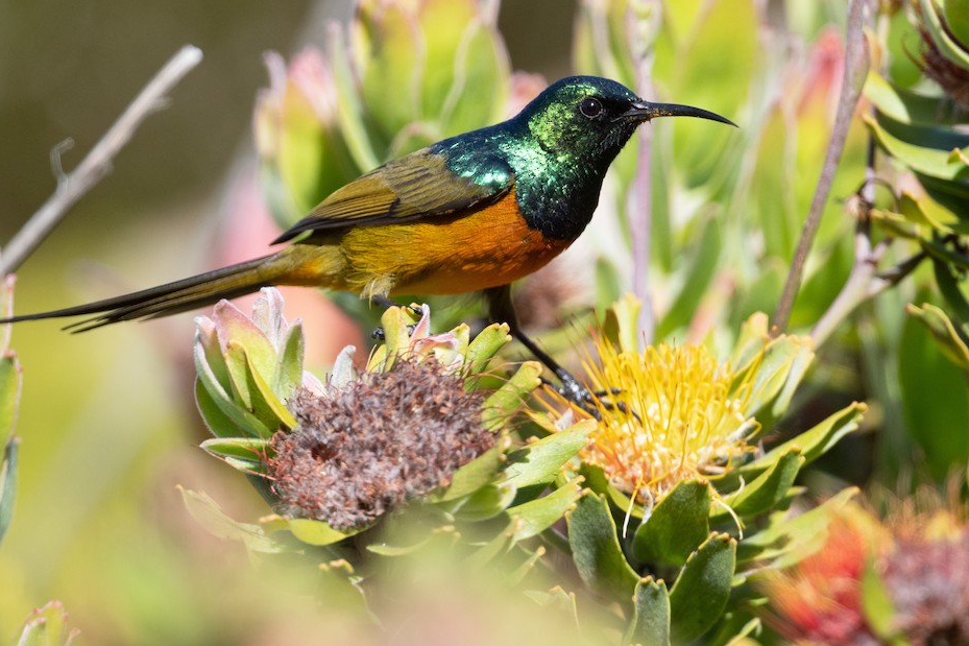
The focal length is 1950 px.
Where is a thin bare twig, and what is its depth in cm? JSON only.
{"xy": [848, 75], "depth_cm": 35.6}
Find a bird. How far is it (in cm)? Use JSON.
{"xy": [441, 216], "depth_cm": 44.7}
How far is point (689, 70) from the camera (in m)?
0.448
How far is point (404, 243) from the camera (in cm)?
44.9
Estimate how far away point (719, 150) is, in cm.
45.5
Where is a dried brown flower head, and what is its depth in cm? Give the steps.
Location: (374, 444)
Edges: (272, 486), (482, 399)
Size in the image = sqrt((482 - 272)^2 + (486 - 399)^2) = 227 px
Physical size: about 3.7 cm
Depth = focal length * physical size / size in the image = 1950 * 3.7 / 227 = 31.8 cm
